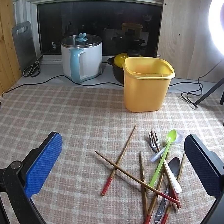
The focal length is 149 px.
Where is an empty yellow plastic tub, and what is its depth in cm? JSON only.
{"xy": [146, 87], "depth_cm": 39.6}
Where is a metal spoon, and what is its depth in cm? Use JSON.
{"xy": [174, 168], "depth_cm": 30.1}
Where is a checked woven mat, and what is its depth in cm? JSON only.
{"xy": [73, 113], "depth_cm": 43.3}
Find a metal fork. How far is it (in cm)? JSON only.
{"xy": [154, 141], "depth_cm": 36.7}
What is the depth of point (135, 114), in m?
0.456
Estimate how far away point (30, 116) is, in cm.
39.7
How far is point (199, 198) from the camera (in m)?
0.240
